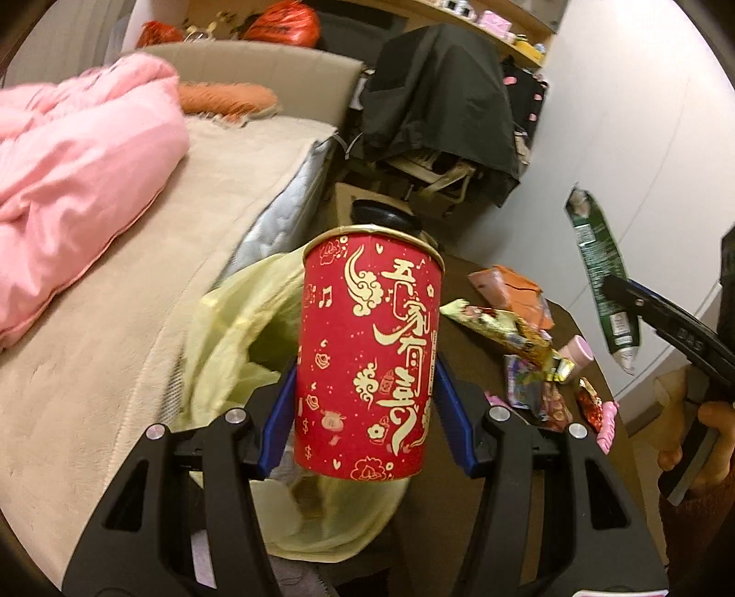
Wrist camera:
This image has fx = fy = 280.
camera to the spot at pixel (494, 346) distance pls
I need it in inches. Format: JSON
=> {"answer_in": 13.7}
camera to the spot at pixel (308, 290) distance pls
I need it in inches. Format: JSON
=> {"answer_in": 4.2}
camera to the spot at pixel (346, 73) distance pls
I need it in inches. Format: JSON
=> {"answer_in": 36.0}
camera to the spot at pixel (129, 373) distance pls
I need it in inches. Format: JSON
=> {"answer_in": 6.2}
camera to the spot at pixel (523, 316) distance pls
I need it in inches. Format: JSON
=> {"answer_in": 14.7}
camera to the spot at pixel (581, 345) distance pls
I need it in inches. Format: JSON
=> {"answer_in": 13.3}
